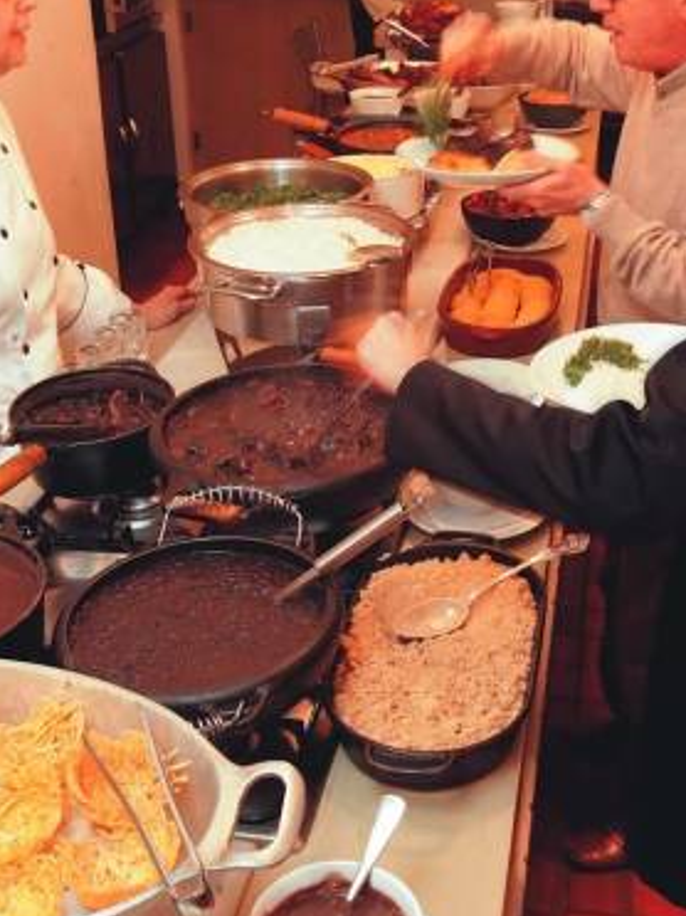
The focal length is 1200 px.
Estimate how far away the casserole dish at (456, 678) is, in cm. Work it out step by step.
Opposite edges: (441, 540), (441, 791)
True size ≈ 26.3 cm
Size in the image = 791 - 540 = 251 px
Depth = focal length × true size / size in the image = 1200 × 26.3 / 251 = 125.7 cm
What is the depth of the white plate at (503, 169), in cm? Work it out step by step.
Opposite edges: (400, 160), (578, 155)
True size ≈ 36.8 cm
Size in the image = √((578 - 400)² + (160 - 155)²) = 178 px
Depth = focal length × true size / size in the image = 1200 × 36.8 / 178 = 248.1 cm
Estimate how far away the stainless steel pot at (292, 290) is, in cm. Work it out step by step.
Opposite edges: (197, 262), (411, 262)
True size ≈ 35.2 cm
Size in the image = 411 - 197 = 214 px
Depth = focal length × true size / size in the image = 1200 × 35.2 / 214 = 197.4 cm
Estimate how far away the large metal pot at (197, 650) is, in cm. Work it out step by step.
Opposite edges: (55, 638), (338, 638)
True size ≈ 29.2 cm
Size in the image = 338 - 55 = 283 px
Depth = focal length × true size / size in the image = 1200 × 29.2 / 283 = 123.8 cm
